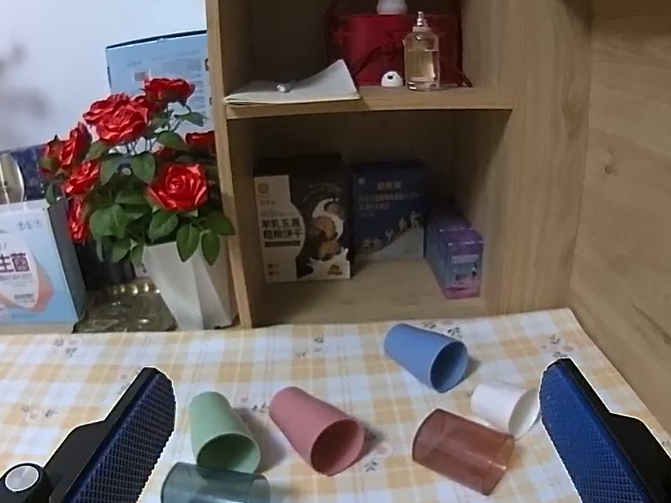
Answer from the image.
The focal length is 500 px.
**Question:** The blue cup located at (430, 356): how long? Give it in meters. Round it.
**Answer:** around 0.12 m

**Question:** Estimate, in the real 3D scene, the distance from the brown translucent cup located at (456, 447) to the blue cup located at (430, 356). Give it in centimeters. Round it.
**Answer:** around 15 cm

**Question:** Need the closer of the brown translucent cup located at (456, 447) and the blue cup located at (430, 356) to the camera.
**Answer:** the brown translucent cup

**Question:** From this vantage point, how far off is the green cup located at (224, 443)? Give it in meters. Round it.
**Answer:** around 0.52 m

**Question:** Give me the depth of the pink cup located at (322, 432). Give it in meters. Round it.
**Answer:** around 0.48 m

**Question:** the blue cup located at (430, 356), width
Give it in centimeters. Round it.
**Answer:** around 6 cm

